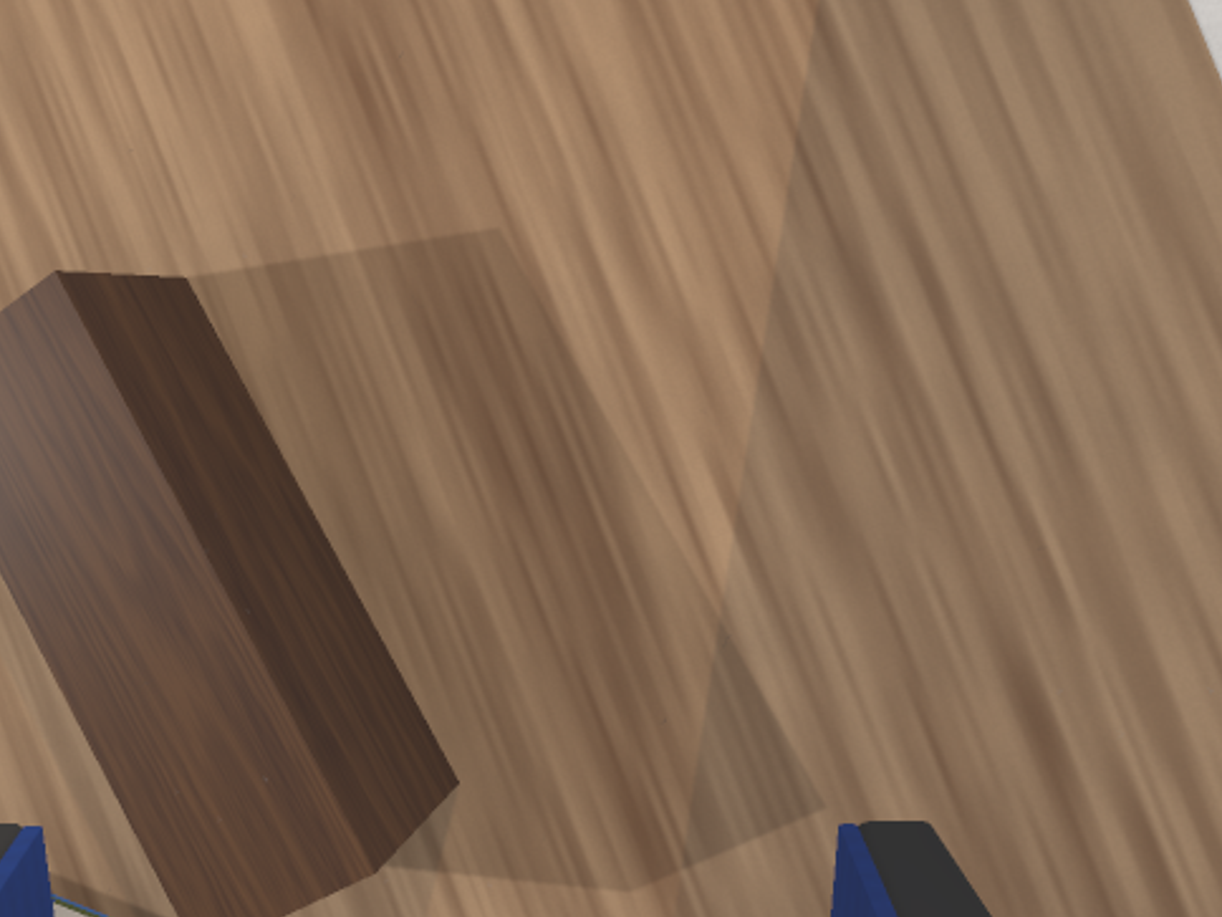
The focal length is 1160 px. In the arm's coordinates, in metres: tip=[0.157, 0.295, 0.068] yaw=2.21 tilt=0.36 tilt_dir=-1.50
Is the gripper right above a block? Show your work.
Block: pixel (183, 597)
Going straight down, the gripper lands at: (696, 569)
Error right in the picture ≈ -0.092 m
Error up in the picture ≈ -0.003 m
Picture right, in the arm's axes = (cos(yaw), sin(yaw)) = (cos(2.21), sin(2.21)) = (-0.597, 0.803)
Picture up, in the arm's axes = (-sin(yaw), cos(yaw)) = (-0.803, -0.597)
Move = error right × picture right + error up × picture up = -0.092 × (-0.597, 0.803) + (-0.003) × (-0.803, -0.597) = (0.057, -0.072) m
Goal = tip + move = (0.157, 0.295) + (0.057, -0.072) = (0.214, 0.223) m
Length of the move = √(0.057² + (-0.072)²) = 0.092 m
Lined up (within 0.02 m)? 0.092 ≥ 0.02, so no
